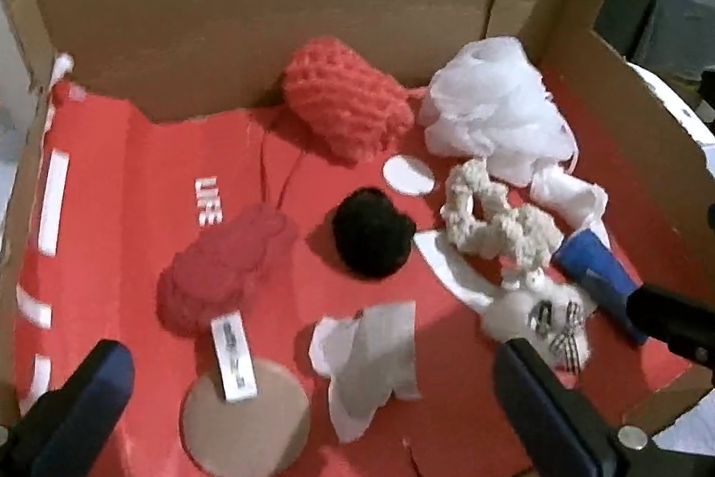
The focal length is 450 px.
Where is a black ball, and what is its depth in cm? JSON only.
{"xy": [373, 233], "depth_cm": 20.0}
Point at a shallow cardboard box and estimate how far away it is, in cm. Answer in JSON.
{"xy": [253, 3], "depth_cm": 23.2}
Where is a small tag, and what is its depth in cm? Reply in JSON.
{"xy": [234, 359], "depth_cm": 17.1}
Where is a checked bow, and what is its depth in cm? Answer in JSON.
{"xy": [568, 337], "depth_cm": 18.7}
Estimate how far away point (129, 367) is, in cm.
10.4
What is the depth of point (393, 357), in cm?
18.0
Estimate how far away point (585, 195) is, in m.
0.23
